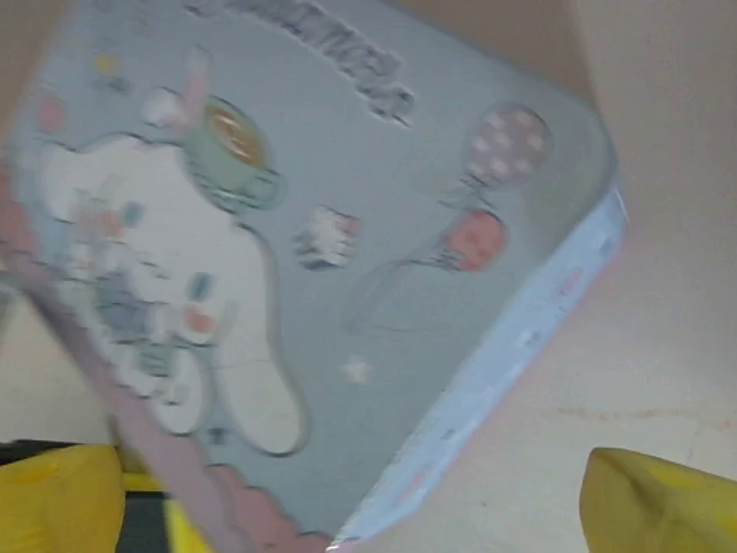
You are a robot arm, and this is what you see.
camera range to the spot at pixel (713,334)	167 millimeters
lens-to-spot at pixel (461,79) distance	125 millimeters
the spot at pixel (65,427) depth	278 millimeters
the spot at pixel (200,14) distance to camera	155 millimeters
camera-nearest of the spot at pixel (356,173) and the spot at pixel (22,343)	the spot at pixel (356,173)
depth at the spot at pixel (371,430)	123 millimeters
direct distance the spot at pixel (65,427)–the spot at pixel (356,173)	222 millimeters
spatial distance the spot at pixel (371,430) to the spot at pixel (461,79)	74 millimeters
